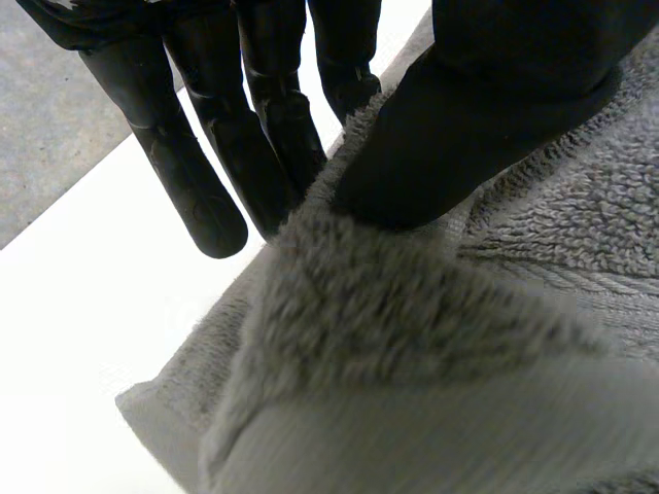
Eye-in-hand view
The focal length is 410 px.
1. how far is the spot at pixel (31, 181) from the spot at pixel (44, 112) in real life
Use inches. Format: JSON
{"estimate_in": 3.2}
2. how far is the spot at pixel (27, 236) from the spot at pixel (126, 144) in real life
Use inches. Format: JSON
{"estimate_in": 6.0}
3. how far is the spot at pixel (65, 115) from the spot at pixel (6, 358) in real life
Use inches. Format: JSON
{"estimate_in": 12.2}
